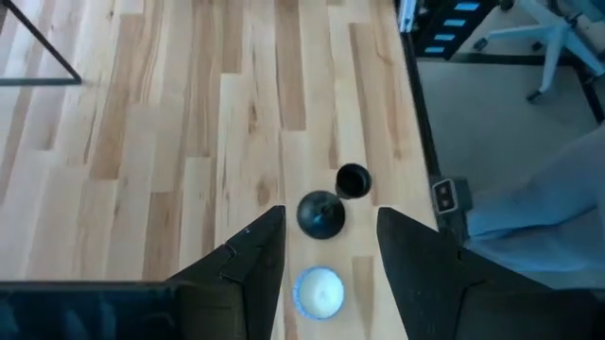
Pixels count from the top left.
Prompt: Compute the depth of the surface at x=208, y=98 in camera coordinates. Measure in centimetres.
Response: Roughly 48.1 centimeters.

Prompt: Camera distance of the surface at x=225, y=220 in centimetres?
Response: 42.4 centimeters or so.

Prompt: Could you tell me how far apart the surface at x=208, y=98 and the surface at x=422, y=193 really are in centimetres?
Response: About 36.5 centimeters.

